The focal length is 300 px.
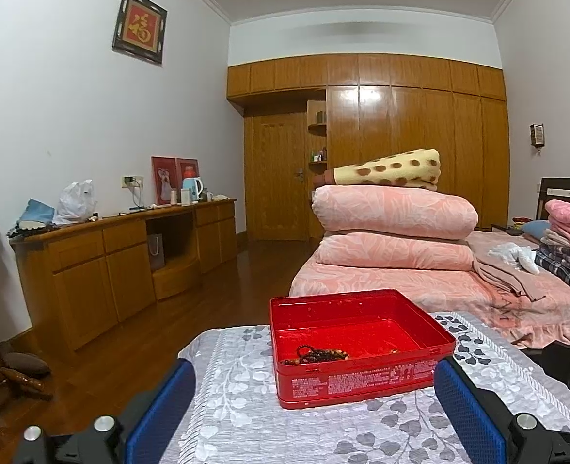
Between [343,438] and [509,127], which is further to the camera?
[509,127]

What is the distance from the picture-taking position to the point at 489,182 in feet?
9.68

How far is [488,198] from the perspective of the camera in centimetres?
297.8

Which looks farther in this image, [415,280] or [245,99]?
[245,99]

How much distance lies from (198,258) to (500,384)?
2252mm

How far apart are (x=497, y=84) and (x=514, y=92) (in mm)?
304

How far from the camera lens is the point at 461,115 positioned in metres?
2.93

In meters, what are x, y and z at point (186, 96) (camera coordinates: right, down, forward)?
(-1.061, -1.459, 2.821)

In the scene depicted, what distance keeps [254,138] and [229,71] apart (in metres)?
1.07

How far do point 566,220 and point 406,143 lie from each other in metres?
2.52

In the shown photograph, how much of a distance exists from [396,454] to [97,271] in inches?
63.59

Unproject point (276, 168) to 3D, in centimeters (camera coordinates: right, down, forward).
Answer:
(-12.7, -89.1, 410.2)

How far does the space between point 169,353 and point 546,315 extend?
1642mm

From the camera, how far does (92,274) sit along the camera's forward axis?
1340 millimetres

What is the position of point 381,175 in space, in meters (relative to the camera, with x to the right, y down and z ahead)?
(0.366, -0.224, 1.100)

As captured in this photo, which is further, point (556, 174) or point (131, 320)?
point (556, 174)

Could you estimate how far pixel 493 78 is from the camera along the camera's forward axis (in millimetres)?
2724

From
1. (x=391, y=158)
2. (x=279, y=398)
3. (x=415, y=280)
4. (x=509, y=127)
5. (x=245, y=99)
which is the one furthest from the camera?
(x=245, y=99)

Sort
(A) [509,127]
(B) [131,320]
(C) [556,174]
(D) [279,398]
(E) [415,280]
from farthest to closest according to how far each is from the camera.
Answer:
(A) [509,127], (C) [556,174], (B) [131,320], (E) [415,280], (D) [279,398]

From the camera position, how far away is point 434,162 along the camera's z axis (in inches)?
41.77

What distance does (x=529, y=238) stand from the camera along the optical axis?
1722 millimetres

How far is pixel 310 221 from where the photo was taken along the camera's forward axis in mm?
4040

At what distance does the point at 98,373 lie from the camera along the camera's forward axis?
1.09 meters
